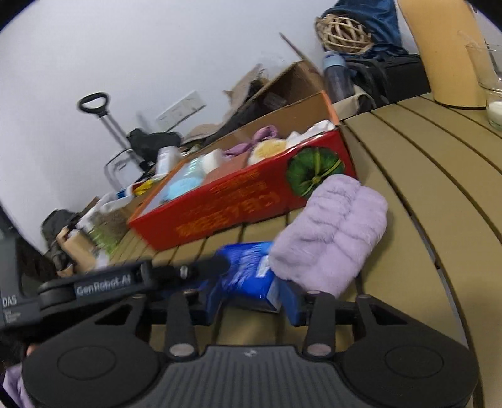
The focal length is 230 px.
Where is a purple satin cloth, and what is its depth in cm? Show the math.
Position in the image: (269, 132)
Edge pixels: (224, 153), (277, 129)
Apparent size = √((277 - 224)² + (153 - 129)²) = 58 px
True size ≈ 10.1 cm
Distance = focal length · true size / apparent size = 230 · 10.1 / 58 = 40.1 cm
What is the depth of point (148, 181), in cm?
51.2
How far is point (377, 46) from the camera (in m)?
0.51
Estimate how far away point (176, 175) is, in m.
0.44
